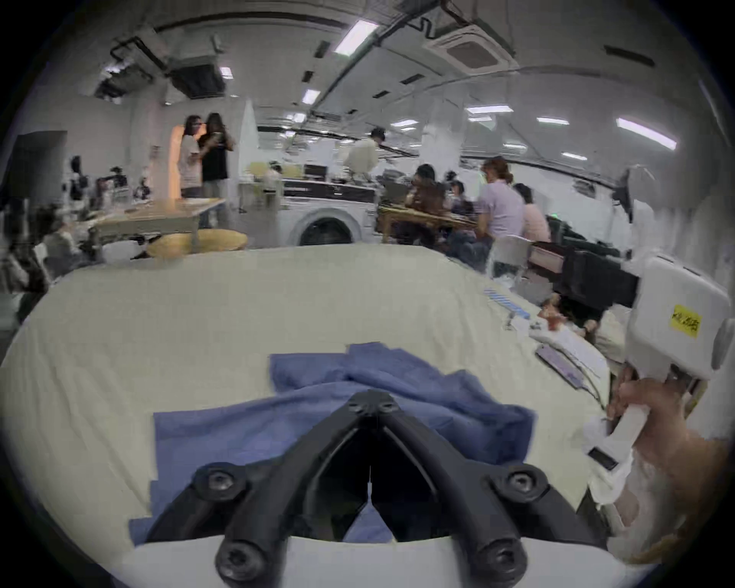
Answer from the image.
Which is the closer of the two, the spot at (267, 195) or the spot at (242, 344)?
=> spot at (242, 344)
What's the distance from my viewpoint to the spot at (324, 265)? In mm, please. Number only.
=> 729
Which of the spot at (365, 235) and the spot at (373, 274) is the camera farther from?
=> spot at (365, 235)
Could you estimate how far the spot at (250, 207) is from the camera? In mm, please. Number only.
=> 4989
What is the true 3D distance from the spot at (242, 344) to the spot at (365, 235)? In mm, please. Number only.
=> 1136
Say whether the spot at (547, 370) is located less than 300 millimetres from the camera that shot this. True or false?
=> false
